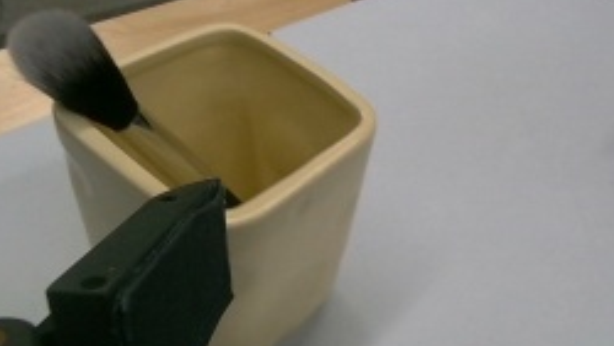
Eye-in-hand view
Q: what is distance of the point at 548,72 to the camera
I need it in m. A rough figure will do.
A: about 0.43 m
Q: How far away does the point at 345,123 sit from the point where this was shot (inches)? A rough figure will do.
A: about 8 in
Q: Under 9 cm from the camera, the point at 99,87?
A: no
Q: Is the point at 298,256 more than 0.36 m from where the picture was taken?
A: no
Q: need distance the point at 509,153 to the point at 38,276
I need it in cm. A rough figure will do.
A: about 29 cm
